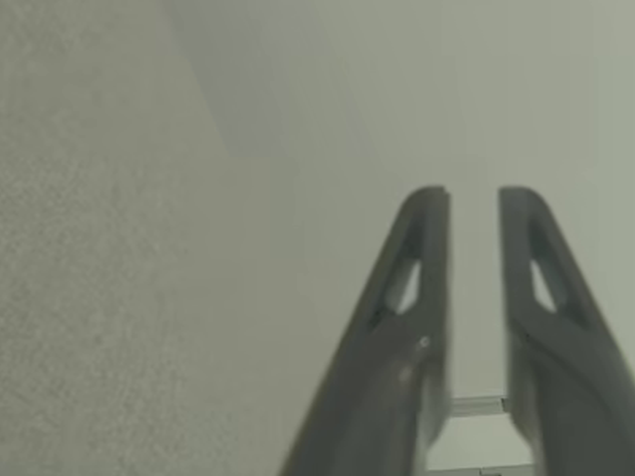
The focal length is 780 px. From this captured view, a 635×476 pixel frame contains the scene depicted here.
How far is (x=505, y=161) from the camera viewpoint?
2.876ft

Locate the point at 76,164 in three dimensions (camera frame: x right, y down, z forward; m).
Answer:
(-0.091, -0.029, 0.328)

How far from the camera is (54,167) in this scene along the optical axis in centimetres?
31.2

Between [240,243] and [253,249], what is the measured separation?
2.2 cm

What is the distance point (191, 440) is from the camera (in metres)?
0.429

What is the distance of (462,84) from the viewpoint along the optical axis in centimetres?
79.5

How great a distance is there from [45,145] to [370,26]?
50.0 centimetres

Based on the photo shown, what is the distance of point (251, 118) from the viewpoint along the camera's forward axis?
0.888 m

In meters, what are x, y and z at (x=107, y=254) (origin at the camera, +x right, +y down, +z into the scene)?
(-0.083, 0.006, 0.349)

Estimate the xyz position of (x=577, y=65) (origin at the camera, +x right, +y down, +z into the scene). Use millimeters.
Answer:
(258, -168, 746)

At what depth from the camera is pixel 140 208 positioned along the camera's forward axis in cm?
38.1

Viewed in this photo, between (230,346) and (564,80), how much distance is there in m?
0.454

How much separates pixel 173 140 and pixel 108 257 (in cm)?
9.6

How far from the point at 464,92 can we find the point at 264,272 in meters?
0.337

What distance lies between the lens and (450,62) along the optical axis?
77.2 centimetres

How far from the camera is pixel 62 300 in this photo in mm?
314

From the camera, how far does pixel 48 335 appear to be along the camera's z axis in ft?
1.006
